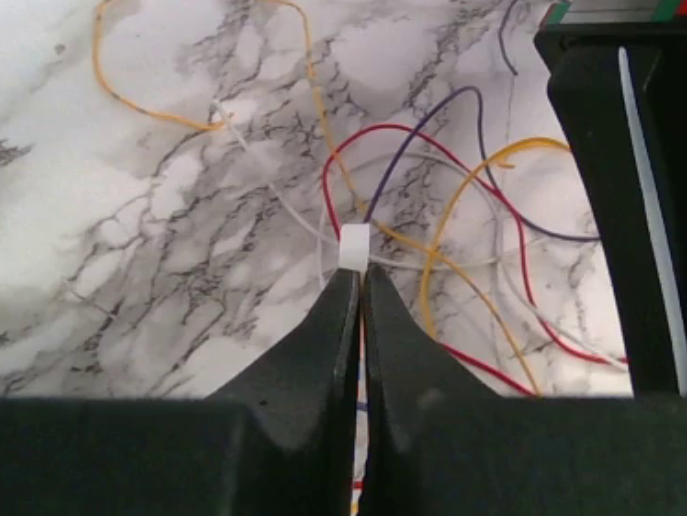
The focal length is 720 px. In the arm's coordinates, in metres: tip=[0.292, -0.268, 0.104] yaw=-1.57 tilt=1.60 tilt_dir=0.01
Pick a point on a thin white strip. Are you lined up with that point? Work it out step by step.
Thin white strip: pixel (654, 217)
Spot straight below the gripper: (340, 278)
Error right in the picture ≈ 0.053 m
Error up in the picture ≈ 0.001 m
Picture right, in the arm's axes = (cos(yaw), sin(yaw)) = (cos(-1.57), sin(-1.57)) = (0.001, -1.000)
Picture up, in the arm's axes = (-sin(yaw), cos(yaw)) = (1.000, 0.001)
Move = error right * picture right + error up * picture up = 0.053 * (0.001, -1.000) + 0.001 * (1.000, 0.001) = (0.001, -0.053) m
New position = tip + move = (0.292, -0.268) + (0.001, -0.053) = (0.293, -0.321) m
Length of the move = sqrt(0.001^2 + (-0.053)^2) = 0.053 m
Lined up (within 0.02 m)? 0.053 >= 0.02, so no
